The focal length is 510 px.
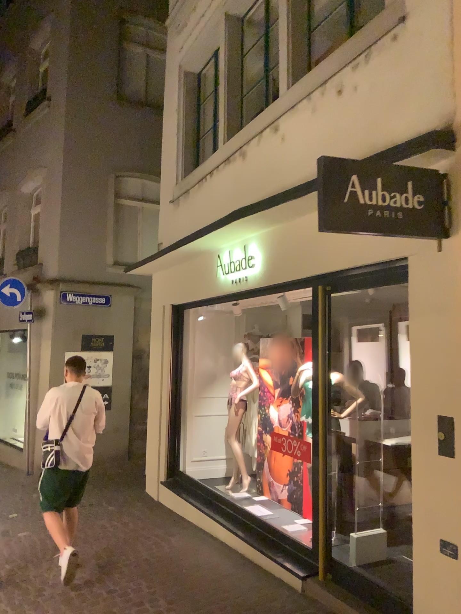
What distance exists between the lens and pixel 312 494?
381cm

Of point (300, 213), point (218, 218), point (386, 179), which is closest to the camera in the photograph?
point (386, 179)

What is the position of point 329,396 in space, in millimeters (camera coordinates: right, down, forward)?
(772, 742, 3973)

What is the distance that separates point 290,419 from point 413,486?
1.82 meters

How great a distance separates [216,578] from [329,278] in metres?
2.48

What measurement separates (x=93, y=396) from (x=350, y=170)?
2.98m

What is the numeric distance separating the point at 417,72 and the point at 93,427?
3.61m

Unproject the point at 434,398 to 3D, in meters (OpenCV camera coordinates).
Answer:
(1.10, 0.52, 2.74)

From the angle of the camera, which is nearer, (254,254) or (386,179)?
(386,179)

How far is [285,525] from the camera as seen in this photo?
13.8 ft

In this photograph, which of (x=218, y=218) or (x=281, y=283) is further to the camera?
(x=218, y=218)

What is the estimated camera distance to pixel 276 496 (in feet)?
14.9

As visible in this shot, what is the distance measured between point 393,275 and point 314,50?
208cm

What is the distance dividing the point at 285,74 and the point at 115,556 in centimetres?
437

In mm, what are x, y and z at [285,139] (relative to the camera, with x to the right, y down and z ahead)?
(469, -1347, 4266)

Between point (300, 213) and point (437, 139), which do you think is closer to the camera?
point (437, 139)

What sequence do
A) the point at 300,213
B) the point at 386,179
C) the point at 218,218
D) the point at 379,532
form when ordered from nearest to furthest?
the point at 386,179, the point at 300,213, the point at 379,532, the point at 218,218

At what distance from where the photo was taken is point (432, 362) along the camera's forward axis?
278 cm

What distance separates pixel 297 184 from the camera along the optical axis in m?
3.88

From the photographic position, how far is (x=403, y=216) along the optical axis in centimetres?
262

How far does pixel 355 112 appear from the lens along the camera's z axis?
345cm

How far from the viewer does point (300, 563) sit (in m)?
3.84

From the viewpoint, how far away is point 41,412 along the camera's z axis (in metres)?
4.23
